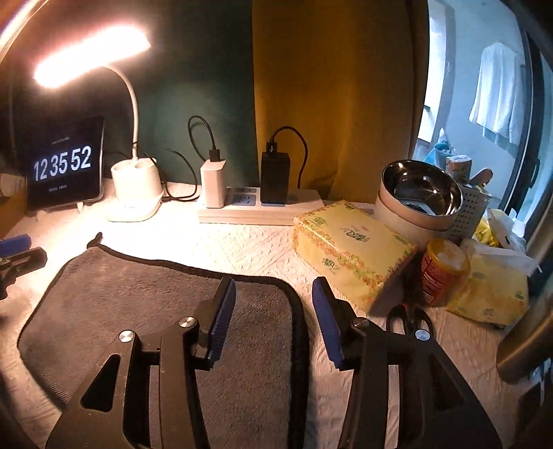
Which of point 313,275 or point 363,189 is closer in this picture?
point 313,275

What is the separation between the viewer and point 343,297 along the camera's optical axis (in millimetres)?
202

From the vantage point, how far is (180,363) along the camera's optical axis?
52 mm

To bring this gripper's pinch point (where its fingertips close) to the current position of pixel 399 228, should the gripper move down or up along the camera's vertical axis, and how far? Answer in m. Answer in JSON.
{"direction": "up", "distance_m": 0.033}

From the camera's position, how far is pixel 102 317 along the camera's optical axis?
0.138 metres

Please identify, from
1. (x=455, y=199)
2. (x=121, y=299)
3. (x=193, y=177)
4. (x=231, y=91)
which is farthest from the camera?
(x=193, y=177)

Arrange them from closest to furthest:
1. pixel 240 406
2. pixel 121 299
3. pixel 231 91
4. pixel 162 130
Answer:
pixel 240 406 → pixel 121 299 → pixel 231 91 → pixel 162 130

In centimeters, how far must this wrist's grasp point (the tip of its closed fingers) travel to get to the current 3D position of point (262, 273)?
9.9

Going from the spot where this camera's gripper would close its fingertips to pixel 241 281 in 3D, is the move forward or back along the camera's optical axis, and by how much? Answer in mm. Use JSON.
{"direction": "forward", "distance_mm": 76}

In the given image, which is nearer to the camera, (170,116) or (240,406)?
(240,406)

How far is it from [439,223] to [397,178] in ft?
0.285

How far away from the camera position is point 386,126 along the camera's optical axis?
0.825 feet

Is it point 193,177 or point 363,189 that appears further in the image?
point 193,177

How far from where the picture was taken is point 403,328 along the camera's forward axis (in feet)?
0.545

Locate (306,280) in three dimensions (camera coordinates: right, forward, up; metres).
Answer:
(0.034, 0.221, -0.058)

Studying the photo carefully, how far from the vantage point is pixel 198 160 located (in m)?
0.329

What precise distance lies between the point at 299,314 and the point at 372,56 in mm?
313

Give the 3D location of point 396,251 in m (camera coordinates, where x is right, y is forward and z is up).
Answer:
(0.122, 0.187, -0.026)

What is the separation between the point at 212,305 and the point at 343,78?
0.291m

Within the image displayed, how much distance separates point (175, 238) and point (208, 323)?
21.3 cm

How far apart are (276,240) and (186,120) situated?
23.2 cm

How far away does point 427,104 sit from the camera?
4.592ft

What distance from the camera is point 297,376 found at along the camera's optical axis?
130 mm

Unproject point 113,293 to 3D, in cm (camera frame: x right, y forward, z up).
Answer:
(-16.5, 16.4, -6.9)

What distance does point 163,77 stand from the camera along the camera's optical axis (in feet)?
0.785

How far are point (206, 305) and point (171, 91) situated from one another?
0.323m

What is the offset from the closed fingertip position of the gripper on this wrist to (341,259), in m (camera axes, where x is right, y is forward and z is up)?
(0.062, 0.061, 0.005)
